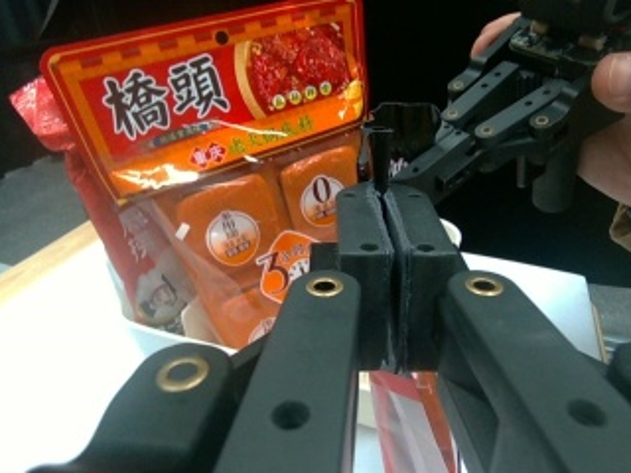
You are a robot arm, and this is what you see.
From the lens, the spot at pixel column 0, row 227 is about 1847 millimetres away.
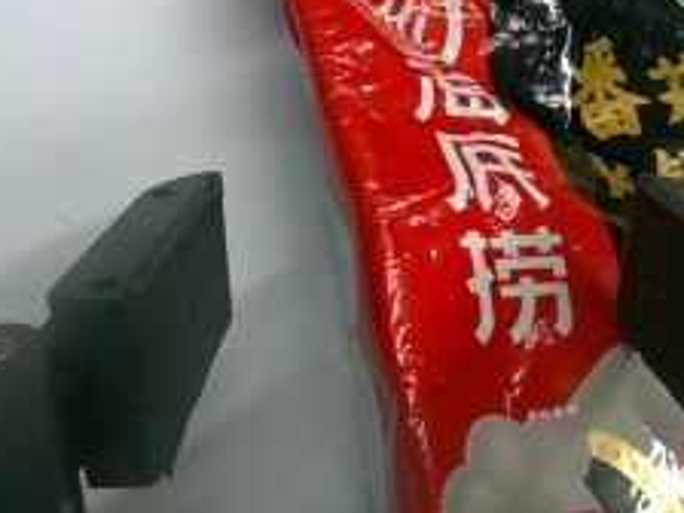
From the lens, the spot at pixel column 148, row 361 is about 74 millimetres away.
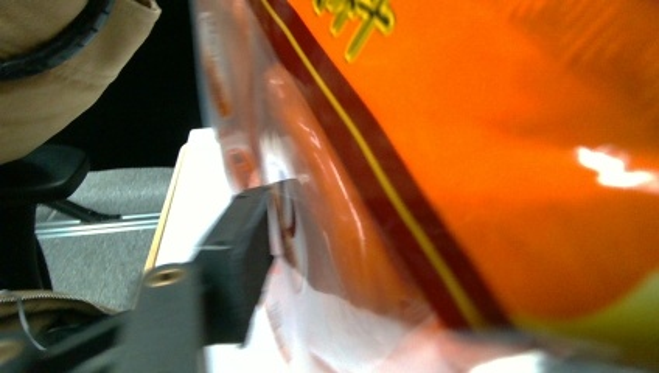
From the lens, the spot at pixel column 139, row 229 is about 1224 millimetres away.
